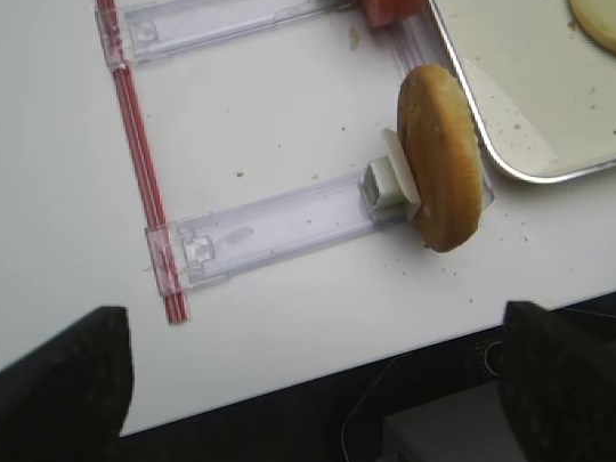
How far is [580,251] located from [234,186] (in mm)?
194

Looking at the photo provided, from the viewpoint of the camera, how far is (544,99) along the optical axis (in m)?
0.321

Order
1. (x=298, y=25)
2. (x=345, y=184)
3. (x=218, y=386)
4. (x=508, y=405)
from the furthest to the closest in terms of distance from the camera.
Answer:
(x=298, y=25) > (x=345, y=184) > (x=218, y=386) > (x=508, y=405)

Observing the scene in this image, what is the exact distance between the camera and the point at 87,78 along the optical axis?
33.2 cm

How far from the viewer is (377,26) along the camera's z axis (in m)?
0.311

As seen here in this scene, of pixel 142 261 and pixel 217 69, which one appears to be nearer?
pixel 142 261

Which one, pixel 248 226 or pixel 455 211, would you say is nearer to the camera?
pixel 455 211

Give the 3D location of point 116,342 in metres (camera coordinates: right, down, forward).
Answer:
(-0.038, 0.022, 0.112)

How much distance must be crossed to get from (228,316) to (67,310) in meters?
0.086

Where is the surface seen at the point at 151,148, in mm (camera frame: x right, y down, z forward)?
(-90, -47, 323)

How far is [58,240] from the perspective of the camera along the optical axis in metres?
0.313

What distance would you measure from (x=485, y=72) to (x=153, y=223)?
0.210 m

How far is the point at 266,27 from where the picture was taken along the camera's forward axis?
337 mm

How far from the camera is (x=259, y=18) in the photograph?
1.110 ft

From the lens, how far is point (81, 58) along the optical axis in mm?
335

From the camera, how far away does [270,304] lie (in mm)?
303

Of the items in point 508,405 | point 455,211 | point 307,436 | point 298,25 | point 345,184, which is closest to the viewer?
point 508,405

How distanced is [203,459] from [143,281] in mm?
649

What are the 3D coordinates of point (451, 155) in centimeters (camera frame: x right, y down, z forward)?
(5.8, -3.1, 22.5)

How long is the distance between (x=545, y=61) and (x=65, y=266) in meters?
0.297

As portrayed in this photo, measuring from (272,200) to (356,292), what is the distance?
70 millimetres

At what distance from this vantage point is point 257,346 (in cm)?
29.9

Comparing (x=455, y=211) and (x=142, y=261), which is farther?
(x=142, y=261)
